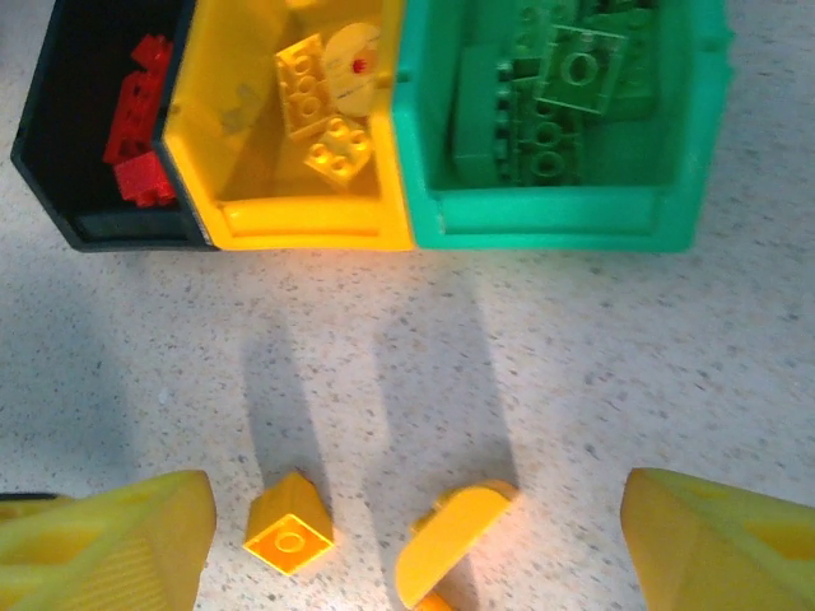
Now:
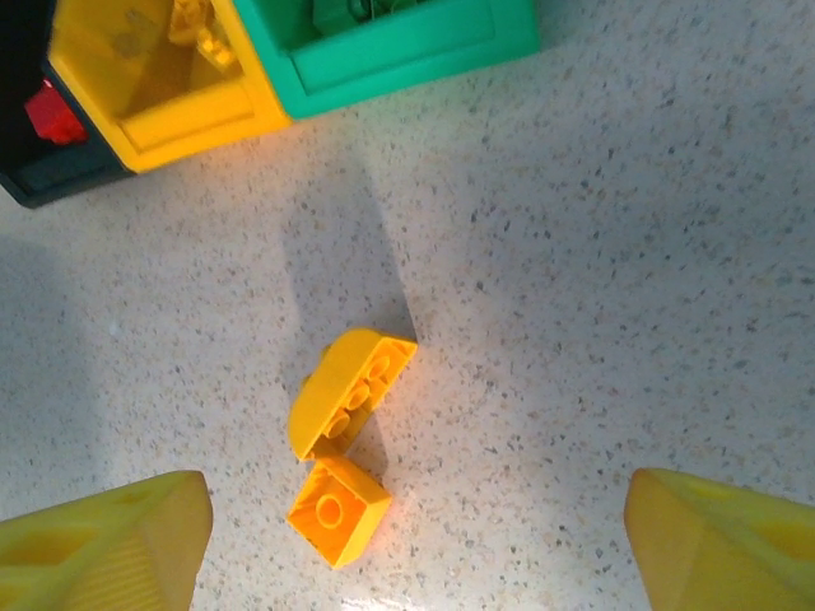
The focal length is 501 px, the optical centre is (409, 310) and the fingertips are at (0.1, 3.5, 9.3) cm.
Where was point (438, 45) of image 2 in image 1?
[589, 225]
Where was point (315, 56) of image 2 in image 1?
[462, 203]
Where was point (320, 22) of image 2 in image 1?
[457, 159]
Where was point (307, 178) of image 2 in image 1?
[408, 293]
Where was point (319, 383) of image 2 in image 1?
[436, 534]
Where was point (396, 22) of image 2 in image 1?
[554, 197]
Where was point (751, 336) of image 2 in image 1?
out of view
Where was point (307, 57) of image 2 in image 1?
[454, 202]
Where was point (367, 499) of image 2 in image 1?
out of view
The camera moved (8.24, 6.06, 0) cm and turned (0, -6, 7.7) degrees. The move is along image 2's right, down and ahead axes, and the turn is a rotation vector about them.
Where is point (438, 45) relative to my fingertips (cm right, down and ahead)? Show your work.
Match in image 1: (589, 225)
Lens distortion: small
With the camera's turn undone = (589, 225) rotated by (0, 6, -7.7) degrees = (637, 193)
Disparity in x = 637 − 438 = 199 px
Pixels from centre = 637 − 409 = 228 px
Depth = (focal length × move right − pixels from centre × move ahead) ÷ disparity = (501 × 8.24 − 228 × 0) ÷ 199 = (4128.24 − 0) ÷ 199 = 4128.24 ÷ 199 = 20.7 cm
Right of the camera ≈ 1.2 cm
Down from the camera ≈ -11.1 cm
Offset = (right, down, depth) − fingertips = (1.2, -11.1, 20.7) − (0.1, 3.5, 9.3) = (1.1, -14.6, 11.4) cm
Between the fingers? no
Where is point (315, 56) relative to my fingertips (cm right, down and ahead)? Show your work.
Match in image 1: (462, 203)
Lens distortion: small
With the camera's turn undone = (462, 203) rotated by (0, 6, -7.7) degrees = (501, 192)
Disparity in x = 501 − 315 = 186 px
Pixels from centre = 501 − 409 = 92 px
Depth = (focal length × move right − pixels from centre × move ahead) ÷ disparity = (501 × 8.24 − 92 × 0) ÷ 186 = (4128.24 − 0) ÷ 186 = 4128.24 ÷ 186 = 22.2 cm
Right of the camera = (x − centre x) × depth ÷ focal length = (315 − 409) × 22.2 ÷ 501 = -4.2 cm
Down from the camera = (y − centre y) × depth ÷ focal length = (56 − 310) × 22.2 ÷ 501 = -11.3 cm
Offset = (right, down, depth) − fingertips = (-4.2, -11.3, 22.2) − (0.1, 3.5, 9.3) = (-4.3, -14.8, 12.9) cm
Between the fingers? no
